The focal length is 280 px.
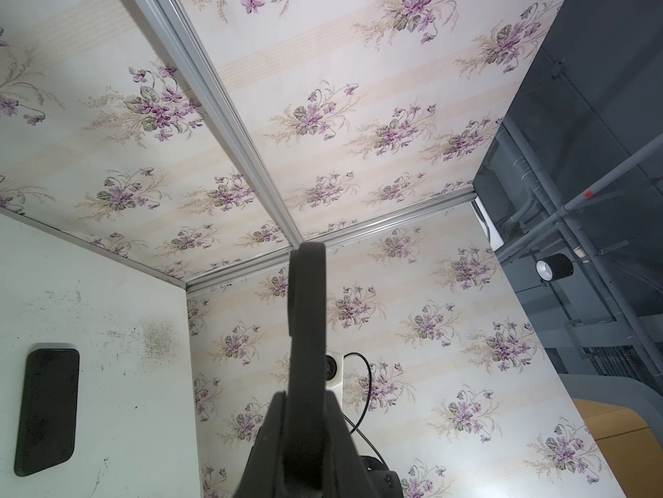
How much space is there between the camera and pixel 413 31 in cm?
44.3

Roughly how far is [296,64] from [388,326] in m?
0.669

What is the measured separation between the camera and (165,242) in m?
0.670

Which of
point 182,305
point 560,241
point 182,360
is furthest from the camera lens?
point 560,241

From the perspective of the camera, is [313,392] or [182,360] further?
[182,360]

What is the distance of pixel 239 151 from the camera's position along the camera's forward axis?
0.419 m

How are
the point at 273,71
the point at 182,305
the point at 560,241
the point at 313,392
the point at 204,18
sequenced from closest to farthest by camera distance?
the point at 313,392 → the point at 204,18 → the point at 273,71 → the point at 182,305 → the point at 560,241

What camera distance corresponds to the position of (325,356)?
0.077m

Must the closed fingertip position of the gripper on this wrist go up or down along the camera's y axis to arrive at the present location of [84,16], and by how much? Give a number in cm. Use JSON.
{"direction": "up", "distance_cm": 29.1}

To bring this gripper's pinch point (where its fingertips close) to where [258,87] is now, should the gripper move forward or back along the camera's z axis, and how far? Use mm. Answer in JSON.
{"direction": "forward", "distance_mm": 334}

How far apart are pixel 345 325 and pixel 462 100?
1.978 ft

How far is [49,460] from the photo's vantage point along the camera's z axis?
358mm

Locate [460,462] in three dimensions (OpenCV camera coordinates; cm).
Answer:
(31.1, 49.0, 73.1)

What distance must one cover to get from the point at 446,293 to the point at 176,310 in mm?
782

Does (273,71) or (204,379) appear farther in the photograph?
(204,379)

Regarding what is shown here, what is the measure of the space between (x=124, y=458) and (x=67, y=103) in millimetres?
562

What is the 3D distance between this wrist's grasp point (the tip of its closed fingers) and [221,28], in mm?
423

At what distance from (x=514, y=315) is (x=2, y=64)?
1.093 m

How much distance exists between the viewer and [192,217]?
631 millimetres

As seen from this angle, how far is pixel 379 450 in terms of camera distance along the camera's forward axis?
29.51 inches

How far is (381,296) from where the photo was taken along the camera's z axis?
868mm

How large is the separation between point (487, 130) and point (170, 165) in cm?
71.5

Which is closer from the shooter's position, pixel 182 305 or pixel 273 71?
pixel 273 71

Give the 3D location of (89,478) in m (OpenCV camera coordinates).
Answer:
(-0.385, 0.341, 0.410)

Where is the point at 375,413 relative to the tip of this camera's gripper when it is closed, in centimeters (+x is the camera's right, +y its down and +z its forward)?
(12.4, 36.3, 68.2)

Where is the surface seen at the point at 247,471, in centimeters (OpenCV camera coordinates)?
(-1.9, 4.6, 6.1)

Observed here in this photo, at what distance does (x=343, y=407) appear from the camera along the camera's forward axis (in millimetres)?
787
